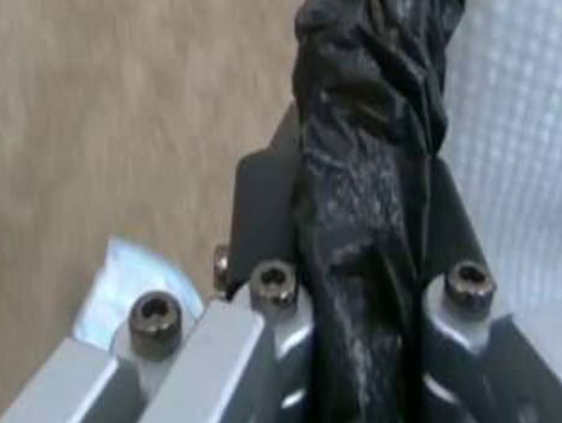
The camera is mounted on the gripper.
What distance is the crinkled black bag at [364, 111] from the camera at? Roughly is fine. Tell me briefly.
The estimated depth of the crinkled black bag at [364, 111] from the camera is 10 centimeters.

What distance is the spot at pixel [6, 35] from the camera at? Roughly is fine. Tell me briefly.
The estimated depth of the spot at pixel [6, 35] from the camera is 61 centimeters.

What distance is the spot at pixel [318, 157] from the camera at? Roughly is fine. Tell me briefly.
The estimated depth of the spot at pixel [318, 157] from the camera is 10 centimeters.

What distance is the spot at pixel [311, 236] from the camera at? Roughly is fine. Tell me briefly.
The estimated depth of the spot at pixel [311, 236] from the camera is 10 centimeters.

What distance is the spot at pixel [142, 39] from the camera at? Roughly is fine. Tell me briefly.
The estimated depth of the spot at pixel [142, 39] from the camera is 70 centimeters.

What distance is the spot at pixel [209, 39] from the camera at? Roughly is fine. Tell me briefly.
The estimated depth of the spot at pixel [209, 39] from the camera is 75 centimeters.

